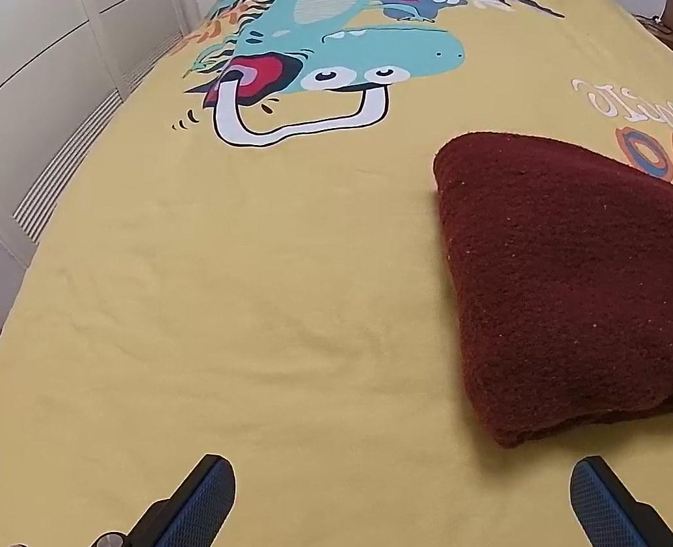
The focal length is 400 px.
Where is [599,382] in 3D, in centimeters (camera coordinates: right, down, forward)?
(14.5, 5.7, 18.2)

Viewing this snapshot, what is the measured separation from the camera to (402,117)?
0.46 metres

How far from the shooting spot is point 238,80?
0.62 meters

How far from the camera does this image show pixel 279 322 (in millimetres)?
314

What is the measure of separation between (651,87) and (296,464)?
31.65 inches

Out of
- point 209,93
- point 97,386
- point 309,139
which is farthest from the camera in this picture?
point 209,93

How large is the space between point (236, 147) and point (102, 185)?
24.2 cm

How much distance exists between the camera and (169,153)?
535 millimetres

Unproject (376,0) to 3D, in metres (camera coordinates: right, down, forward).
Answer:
(0.070, -0.732, 0.889)

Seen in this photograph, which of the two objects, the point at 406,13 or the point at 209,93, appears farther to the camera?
the point at 406,13

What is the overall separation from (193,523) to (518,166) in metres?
0.28

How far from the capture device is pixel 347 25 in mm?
767

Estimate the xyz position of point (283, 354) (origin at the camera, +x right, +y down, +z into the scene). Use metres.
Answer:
(-0.040, 0.060, 0.297)

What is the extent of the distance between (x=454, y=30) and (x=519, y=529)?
0.83m

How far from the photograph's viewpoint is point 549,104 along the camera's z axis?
454mm

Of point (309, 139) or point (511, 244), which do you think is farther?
point (309, 139)

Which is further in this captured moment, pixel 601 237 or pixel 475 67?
pixel 475 67

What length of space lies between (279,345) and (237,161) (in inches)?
10.47

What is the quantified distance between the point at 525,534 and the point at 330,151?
40.7 cm

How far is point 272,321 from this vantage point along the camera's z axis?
316mm

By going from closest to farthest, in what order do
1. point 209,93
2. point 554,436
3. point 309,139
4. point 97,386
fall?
point 554,436 → point 97,386 → point 309,139 → point 209,93

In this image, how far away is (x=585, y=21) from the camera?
29.86 inches

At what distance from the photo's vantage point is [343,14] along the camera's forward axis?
0.83 m
